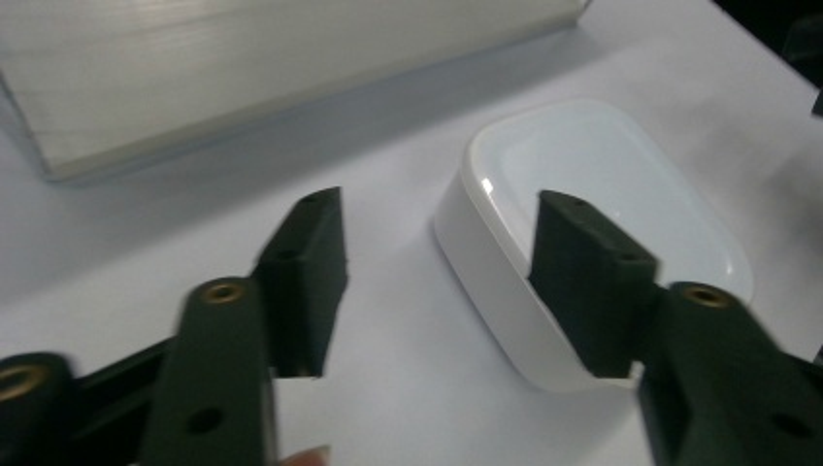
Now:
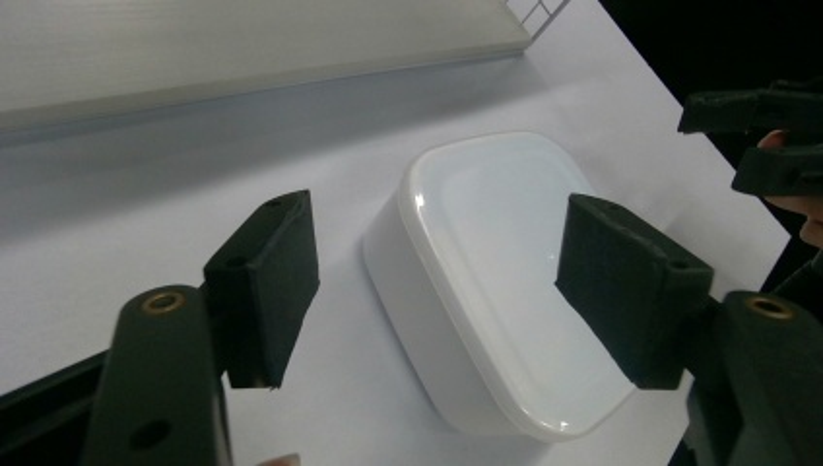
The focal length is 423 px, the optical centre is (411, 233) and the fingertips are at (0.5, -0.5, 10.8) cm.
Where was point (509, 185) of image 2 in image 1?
[568, 150]
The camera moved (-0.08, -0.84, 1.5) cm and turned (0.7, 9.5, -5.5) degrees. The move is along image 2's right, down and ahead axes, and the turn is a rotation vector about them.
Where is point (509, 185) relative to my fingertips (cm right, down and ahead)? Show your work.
Same point in image 1: (568, 150)
Lens distortion: small, but the parallax is too slight for a reliable depth
Depth by eye ~ 18.8 cm
Right of the camera = (x - centre x) * depth / focal length = (509 - 411) * 18.8 / 423 = 4.4 cm
Down from the camera = (y - centre y) * depth / focal length = (185 - 233) * 18.8 / 423 = -2.1 cm
Offset = (right, down, depth) - fingertips = (4.4, -2.1, 18.8) - (0.5, -0.5, 10.8) = (3.9, -1.6, 8.0) cm
Between the fingers? no
